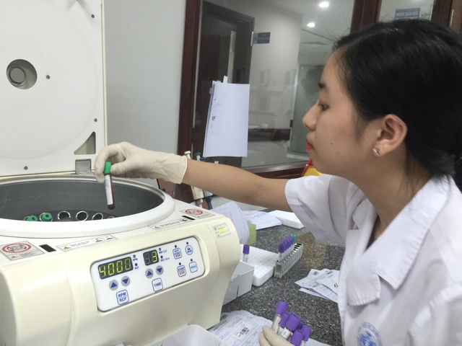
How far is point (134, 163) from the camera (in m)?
0.630
